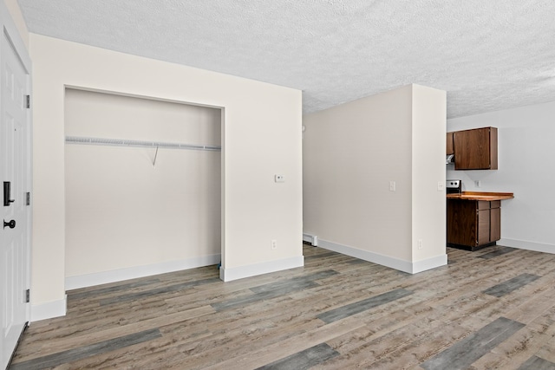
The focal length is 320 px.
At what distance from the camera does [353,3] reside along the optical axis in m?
2.19

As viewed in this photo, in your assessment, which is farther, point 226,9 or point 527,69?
point 527,69

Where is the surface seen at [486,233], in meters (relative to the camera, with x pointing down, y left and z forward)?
(0.83, -3.60, 5.45)

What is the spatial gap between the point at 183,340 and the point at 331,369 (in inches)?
44.0

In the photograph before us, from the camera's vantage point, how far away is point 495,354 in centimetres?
222

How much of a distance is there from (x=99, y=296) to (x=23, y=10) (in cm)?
259

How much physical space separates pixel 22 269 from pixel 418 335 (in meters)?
3.13

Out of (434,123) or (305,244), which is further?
(305,244)

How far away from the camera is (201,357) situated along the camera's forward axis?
7.15 ft

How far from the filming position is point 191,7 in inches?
89.4

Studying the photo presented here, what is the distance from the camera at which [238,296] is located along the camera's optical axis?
327cm

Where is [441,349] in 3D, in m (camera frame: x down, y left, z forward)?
(1.18, -1.18, 2.28)

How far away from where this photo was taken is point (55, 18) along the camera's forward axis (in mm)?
2445

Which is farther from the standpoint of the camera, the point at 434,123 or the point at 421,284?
the point at 434,123

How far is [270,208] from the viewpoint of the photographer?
161 inches

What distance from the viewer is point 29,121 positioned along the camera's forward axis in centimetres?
261

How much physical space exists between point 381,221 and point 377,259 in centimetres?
54

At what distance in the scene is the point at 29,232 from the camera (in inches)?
104

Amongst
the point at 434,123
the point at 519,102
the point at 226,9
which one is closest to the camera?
the point at 226,9

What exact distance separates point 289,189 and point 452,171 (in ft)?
13.5

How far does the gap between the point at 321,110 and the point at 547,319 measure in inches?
157

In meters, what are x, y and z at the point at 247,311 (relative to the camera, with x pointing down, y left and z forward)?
(1.17, 0.28, 2.92)

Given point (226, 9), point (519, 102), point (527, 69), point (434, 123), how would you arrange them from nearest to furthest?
point (226, 9), point (527, 69), point (434, 123), point (519, 102)
